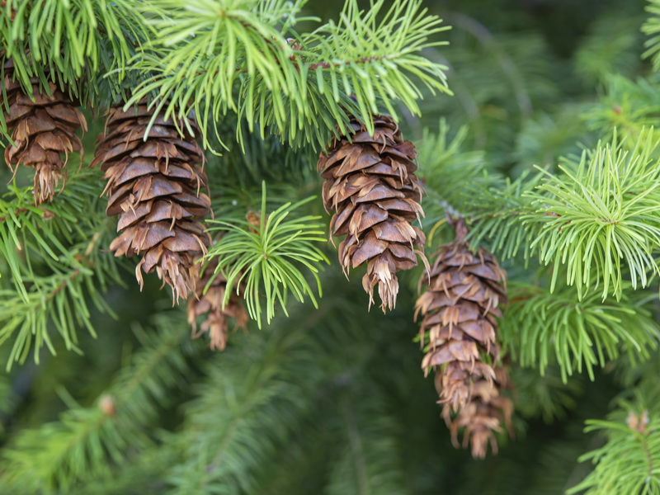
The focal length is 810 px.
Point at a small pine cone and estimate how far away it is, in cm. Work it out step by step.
Location: (374, 205)
Edges: (354, 117), (387, 307)
Apparent size = √((387 - 354)² + (307 - 117)²) = 193 px
True size ≈ 6.7 cm
Depth = focal length × true size / apparent size = 810 × 6.7 / 193 = 28.1 cm
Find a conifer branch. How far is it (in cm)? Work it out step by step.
Location: (269, 257)
Edges: (224, 297), (318, 223)
Apparent size = √((318 - 224)² + (297 - 223)²) = 120 px
True size ≈ 4.2 cm
Depth = focal length × true size / apparent size = 810 × 4.2 / 120 = 28.4 cm
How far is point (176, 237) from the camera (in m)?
0.277
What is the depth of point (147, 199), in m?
0.274
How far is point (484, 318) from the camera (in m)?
0.306
